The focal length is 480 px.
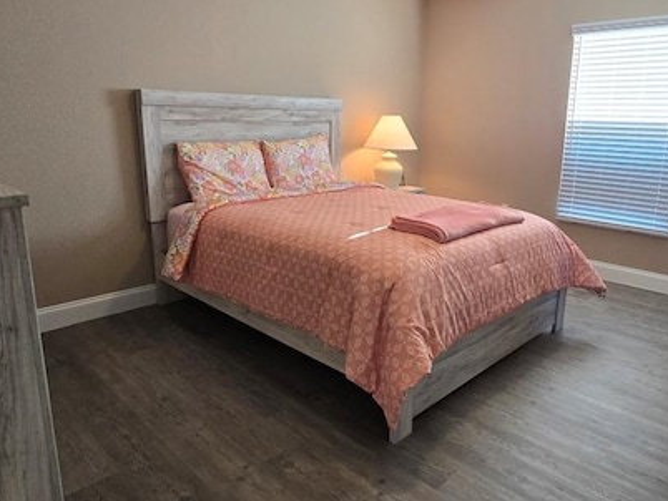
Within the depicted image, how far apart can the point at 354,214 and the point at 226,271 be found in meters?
0.73

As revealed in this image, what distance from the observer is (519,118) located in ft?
13.1

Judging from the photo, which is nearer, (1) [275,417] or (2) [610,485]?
(2) [610,485]

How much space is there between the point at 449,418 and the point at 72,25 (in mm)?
2854

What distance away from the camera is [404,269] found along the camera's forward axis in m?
1.85

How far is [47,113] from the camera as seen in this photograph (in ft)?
9.07

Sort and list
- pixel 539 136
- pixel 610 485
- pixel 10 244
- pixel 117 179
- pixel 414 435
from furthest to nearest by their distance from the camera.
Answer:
pixel 539 136
pixel 117 179
pixel 414 435
pixel 610 485
pixel 10 244

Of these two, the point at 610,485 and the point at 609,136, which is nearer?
the point at 610,485

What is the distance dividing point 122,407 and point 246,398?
1.72 ft

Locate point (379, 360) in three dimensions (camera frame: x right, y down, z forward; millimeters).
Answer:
(185, 418, 1845)

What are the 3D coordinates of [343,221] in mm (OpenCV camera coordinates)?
(59, -154, 2448)

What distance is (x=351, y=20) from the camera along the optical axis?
3980mm

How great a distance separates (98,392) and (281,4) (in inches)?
111

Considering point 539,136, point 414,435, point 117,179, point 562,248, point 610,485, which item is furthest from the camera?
point 539,136

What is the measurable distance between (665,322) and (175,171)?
332 cm

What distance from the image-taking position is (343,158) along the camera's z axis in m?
4.27

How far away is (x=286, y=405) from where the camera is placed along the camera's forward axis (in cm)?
220

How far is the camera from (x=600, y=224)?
365 cm

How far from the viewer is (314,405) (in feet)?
7.18

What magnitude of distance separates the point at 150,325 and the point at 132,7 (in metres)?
1.91

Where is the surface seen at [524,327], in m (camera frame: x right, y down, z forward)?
(1.04, 0.42, 2.53)

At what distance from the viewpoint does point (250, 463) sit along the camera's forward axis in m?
1.85

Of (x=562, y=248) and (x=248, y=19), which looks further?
(x=248, y=19)
